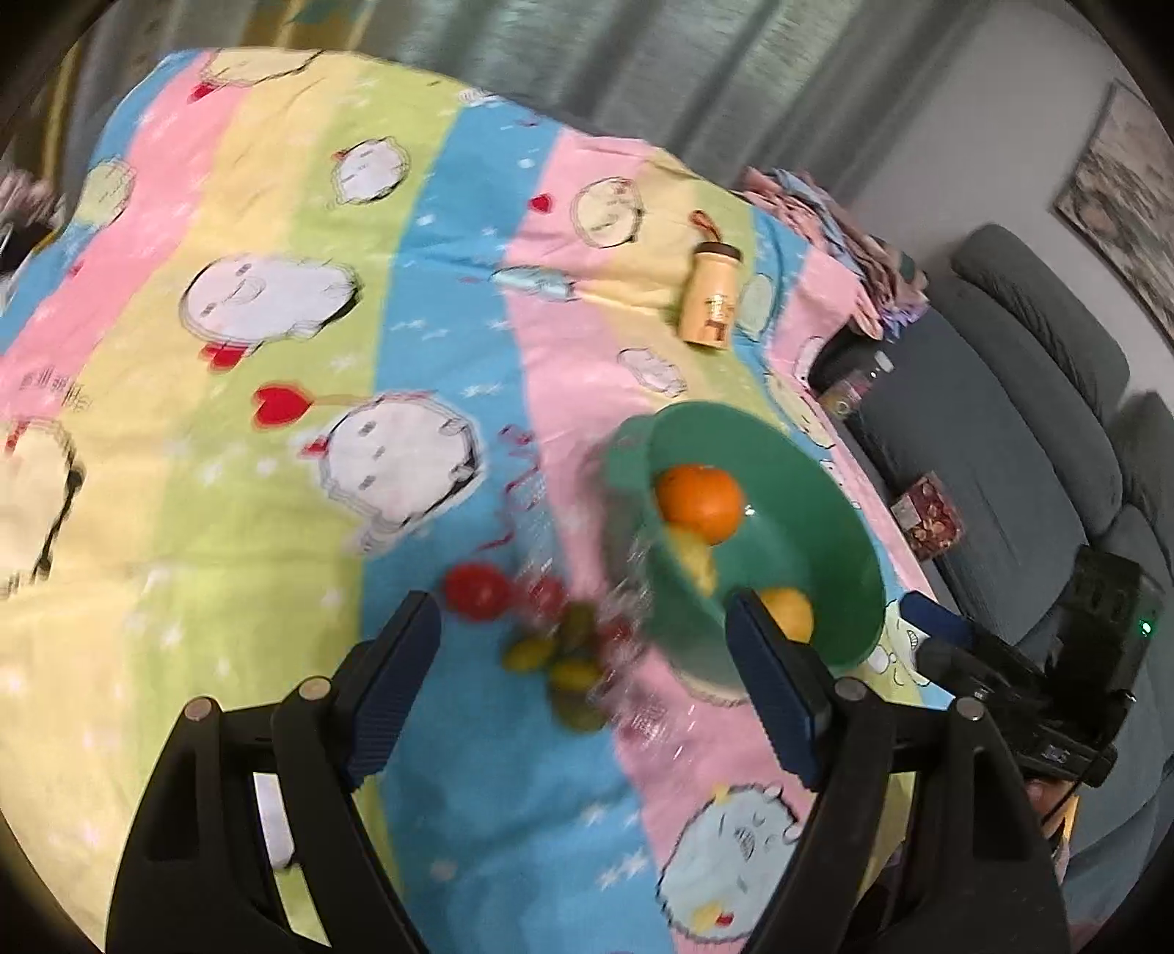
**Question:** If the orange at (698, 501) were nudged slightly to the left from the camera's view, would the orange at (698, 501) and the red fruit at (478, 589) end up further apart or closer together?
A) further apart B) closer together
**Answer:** B)

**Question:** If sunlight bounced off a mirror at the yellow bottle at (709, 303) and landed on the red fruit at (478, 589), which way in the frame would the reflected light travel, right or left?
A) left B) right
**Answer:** A)

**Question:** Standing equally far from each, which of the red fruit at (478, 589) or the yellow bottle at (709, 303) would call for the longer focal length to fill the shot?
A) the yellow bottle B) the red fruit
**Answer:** B)

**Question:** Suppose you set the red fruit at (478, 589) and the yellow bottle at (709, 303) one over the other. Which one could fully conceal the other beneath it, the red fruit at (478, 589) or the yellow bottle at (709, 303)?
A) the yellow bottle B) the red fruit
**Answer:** A)

